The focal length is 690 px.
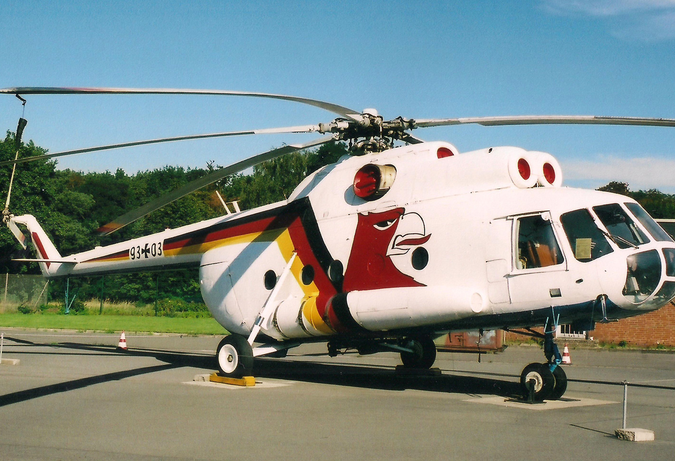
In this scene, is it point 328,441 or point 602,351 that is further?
point 602,351

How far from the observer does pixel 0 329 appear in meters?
28.3

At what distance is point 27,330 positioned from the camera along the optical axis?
27784 mm

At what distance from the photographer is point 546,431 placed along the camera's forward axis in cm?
874

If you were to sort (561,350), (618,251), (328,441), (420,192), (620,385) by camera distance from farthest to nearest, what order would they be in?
(561,350), (620,385), (420,192), (618,251), (328,441)

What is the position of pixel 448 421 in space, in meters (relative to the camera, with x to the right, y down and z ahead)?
(1.50, 2.59, 9.39)

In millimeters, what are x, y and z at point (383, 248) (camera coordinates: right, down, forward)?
(817, 324, 12332)

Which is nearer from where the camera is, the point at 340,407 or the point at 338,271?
the point at 340,407

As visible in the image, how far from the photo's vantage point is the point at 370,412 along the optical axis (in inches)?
400

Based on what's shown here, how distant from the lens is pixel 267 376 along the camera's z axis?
48.6ft

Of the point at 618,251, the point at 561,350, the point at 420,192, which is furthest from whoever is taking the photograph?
the point at 561,350

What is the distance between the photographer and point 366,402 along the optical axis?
11.2m

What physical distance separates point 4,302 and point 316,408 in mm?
36198

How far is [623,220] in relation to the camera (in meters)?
10.6

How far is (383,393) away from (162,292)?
130 ft

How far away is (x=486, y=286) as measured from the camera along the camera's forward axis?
11.1 metres

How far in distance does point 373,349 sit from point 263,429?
5.31 meters

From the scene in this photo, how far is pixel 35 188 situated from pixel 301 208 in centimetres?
4526

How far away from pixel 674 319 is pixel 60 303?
3599 centimetres

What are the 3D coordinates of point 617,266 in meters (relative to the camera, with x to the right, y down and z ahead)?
(4.08, 0.53, 10.11)

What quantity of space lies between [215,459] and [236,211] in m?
9.79

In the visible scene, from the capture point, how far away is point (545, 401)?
11.4m
